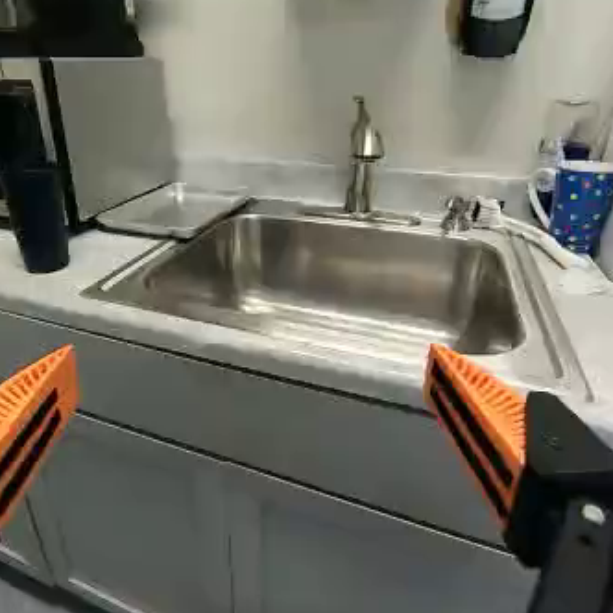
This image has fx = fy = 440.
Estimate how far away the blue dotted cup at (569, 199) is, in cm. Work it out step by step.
Actual size ≈ 13.0 cm
Opposite edges: (556, 239), (582, 162)
Apparent size = √((582 − 556)² + (239 − 162)²) = 81 px
Depth = focal length × actual size / apparent size = 440 × 13.0 / 81 = 70.6 cm
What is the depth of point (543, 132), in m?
0.816
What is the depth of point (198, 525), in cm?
69.9
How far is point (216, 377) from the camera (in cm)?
54.9
